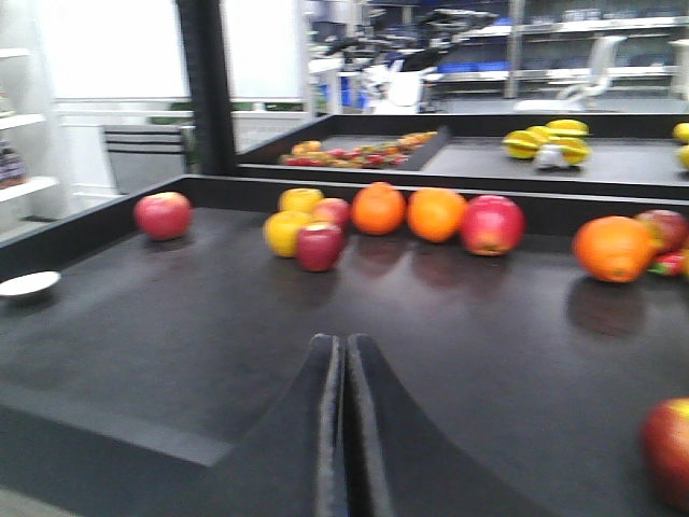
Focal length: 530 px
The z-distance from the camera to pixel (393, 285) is 775 millimetres.
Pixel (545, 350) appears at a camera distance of 604 millimetres.
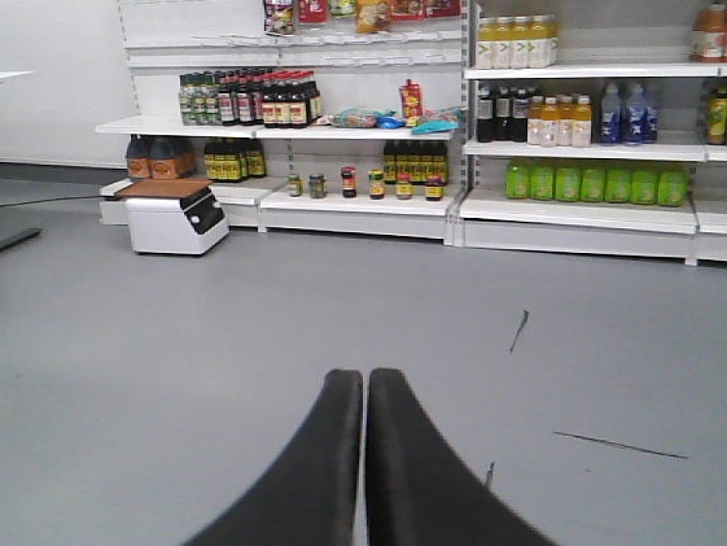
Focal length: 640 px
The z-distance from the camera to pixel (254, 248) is 2672 millimetres.
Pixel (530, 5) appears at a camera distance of 2575 millimetres.
